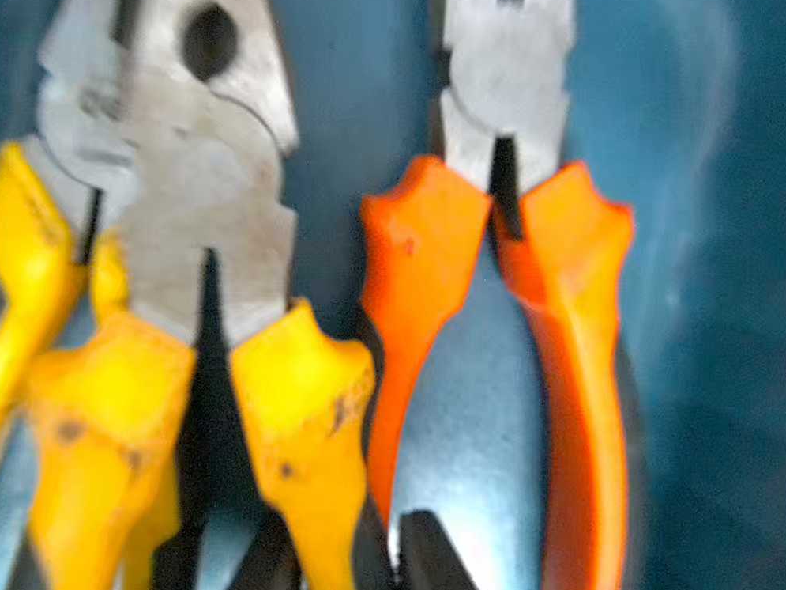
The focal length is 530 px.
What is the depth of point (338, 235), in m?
0.102
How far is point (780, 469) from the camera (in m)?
0.085
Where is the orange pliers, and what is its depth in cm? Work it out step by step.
Position in the image: (501, 1)
Opposite edges: (367, 247), (626, 252)
Apparent span = sqrt((626 - 367)**2 + (252 - 247)**2) = 259 px
Physical span ~ 4.4 cm
Distance = focal length * physical span / apparent span = 530 * 4.4 / 259 = 9.0 cm
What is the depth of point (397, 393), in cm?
8.9
